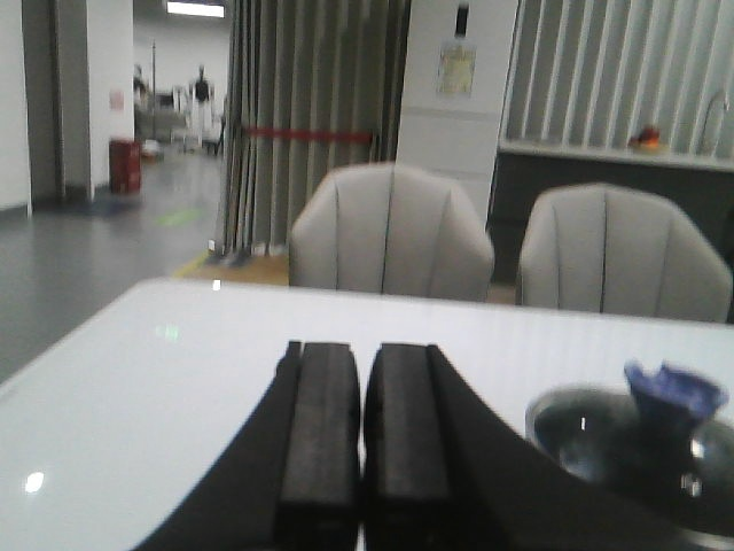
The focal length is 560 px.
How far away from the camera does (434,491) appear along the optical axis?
76 millimetres

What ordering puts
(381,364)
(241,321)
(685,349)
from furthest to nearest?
1. (685,349)
2. (241,321)
3. (381,364)

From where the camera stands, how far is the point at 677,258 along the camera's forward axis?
51.36 inches

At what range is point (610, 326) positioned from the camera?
878 mm

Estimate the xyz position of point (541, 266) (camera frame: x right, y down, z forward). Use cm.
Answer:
(39.2, 3.8, 127.2)

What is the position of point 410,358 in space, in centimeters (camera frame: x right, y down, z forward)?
(0.8, 2.0, 10.4)

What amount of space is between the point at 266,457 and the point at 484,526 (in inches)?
1.12

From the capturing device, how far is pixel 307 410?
8.8cm

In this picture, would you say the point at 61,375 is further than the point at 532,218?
No

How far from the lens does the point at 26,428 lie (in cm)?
48.3

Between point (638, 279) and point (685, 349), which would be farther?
point (638, 279)

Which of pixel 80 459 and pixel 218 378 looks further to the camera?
pixel 218 378

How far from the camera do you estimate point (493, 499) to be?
0.065 m

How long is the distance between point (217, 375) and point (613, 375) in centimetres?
47.5

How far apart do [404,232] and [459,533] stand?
1310mm

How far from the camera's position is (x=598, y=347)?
2.580 feet

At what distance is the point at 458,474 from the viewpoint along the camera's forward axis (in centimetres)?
7.6

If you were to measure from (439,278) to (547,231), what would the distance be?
0.890 feet

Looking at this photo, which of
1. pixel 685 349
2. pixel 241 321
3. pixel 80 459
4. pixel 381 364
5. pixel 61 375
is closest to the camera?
pixel 381 364

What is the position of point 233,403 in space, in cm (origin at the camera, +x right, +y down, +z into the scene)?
(-13.2, 15.1, 55.4)

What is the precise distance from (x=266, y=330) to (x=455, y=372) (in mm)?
667

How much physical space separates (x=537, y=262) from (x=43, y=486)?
3.476ft

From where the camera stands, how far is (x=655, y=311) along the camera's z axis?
4.346 ft
